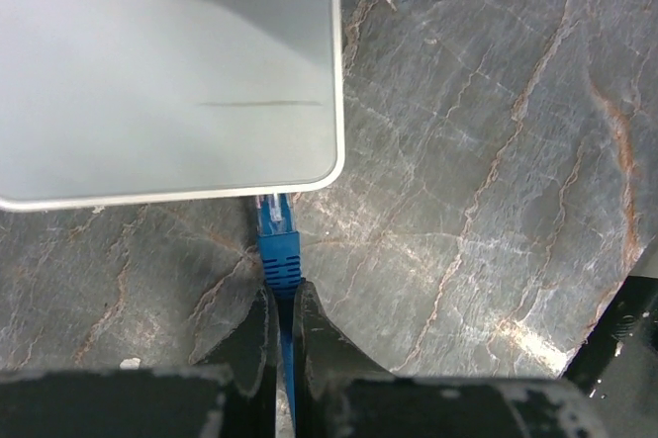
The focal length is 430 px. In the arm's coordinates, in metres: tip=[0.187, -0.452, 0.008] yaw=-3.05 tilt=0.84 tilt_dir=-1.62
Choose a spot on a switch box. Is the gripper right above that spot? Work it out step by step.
Switch box: at (144, 99)
Spot straight below the gripper: (285, 289)
Error right in the image ≈ -0.043 m
Error up in the image ≈ 0.059 m
Image right, in the arm's axes = (cos(yaw), sin(yaw)) = (cos(-3.05), sin(-3.05)) = (-0.996, -0.091)
Image up, in the arm's axes = (-sin(yaw), cos(yaw)) = (0.091, -0.996)
Move = error right × image right + error up × image up = -0.043 × (-0.996, -0.091) + 0.059 × (0.091, -0.996) = (0.048, -0.055) m
New position = tip + move = (0.187, -0.452) + (0.048, -0.055) = (0.235, -0.507) m
Distance to move = √(0.048² + (-0.055)²) = 0.073 m
Lined up (within 0.02 m)? 0.073 ≥ 0.02, so no
